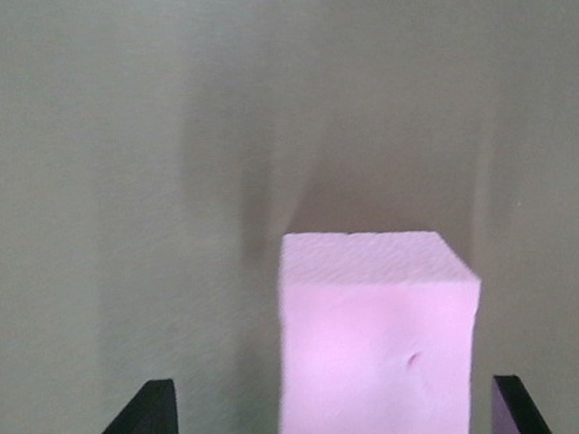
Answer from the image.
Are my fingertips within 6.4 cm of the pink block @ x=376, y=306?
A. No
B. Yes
B. Yes
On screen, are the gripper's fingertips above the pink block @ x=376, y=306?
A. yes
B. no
B. no
